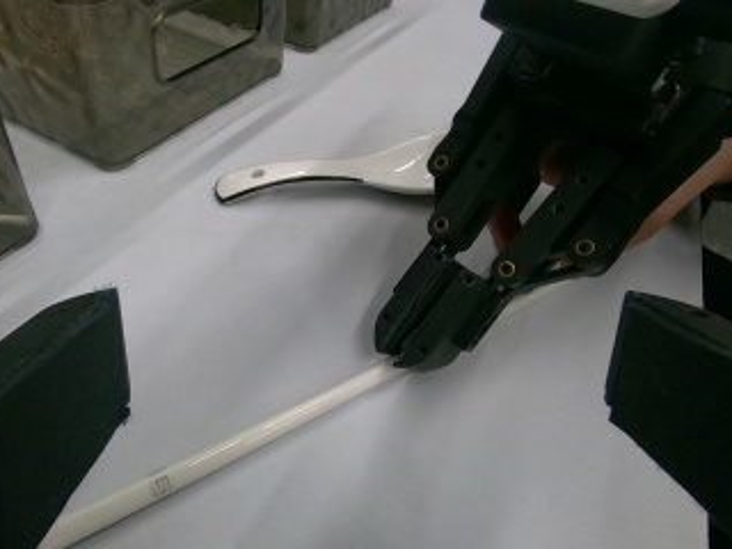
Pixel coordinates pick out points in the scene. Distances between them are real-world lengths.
The distance of the point at x=470, y=520 from the point at x=275, y=223 is about 141 mm.
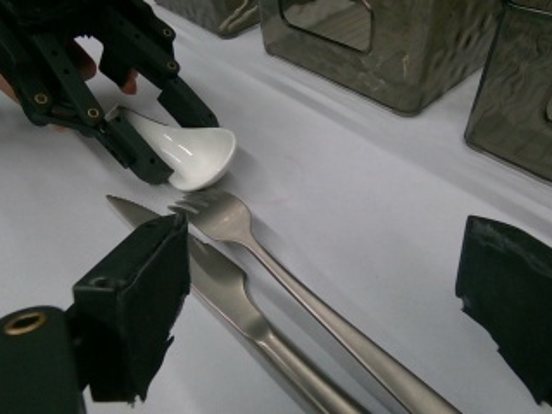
The distance of the steel fork @ x=223, y=218 from the point at x=497, y=376 is about 130 mm.
